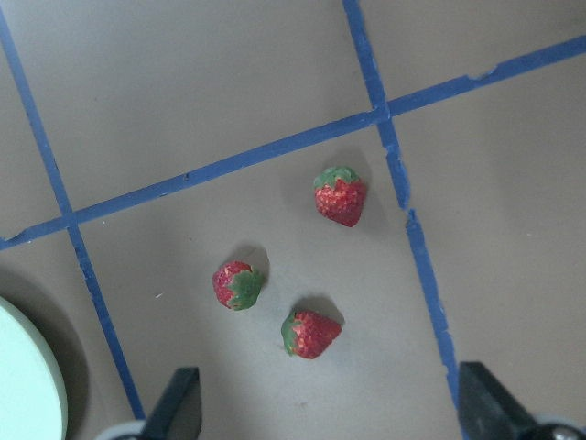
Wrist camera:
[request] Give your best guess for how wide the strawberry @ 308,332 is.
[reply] 3.3 cm
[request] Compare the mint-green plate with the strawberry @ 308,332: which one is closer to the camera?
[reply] the strawberry
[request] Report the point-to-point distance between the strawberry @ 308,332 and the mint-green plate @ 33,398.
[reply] 23.9 cm
